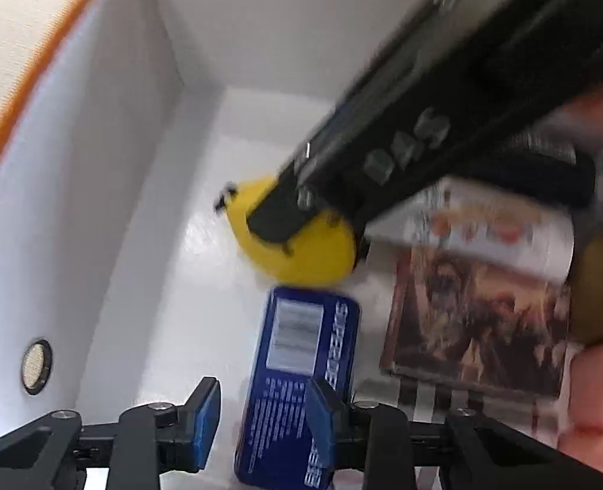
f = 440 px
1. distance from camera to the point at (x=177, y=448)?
Close to 0.088m.
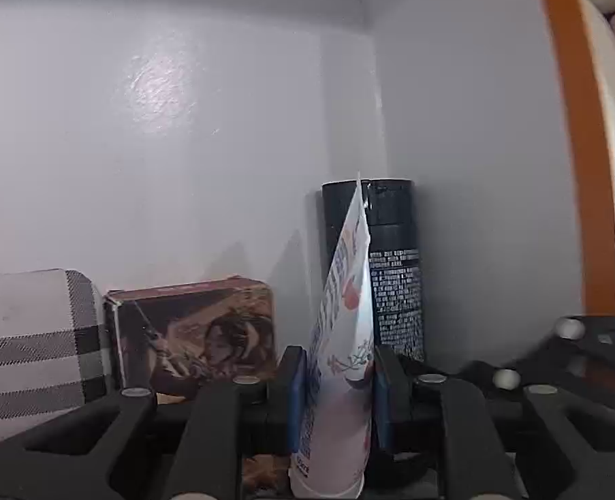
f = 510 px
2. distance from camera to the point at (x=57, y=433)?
Close to 0.077m.
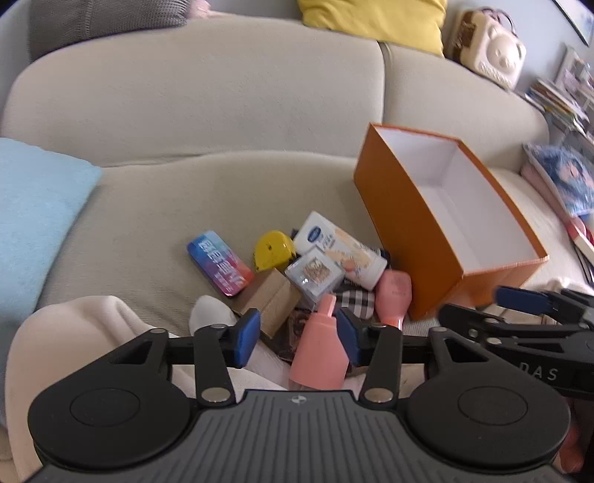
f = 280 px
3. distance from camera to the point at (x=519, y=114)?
Close to 0.695m.
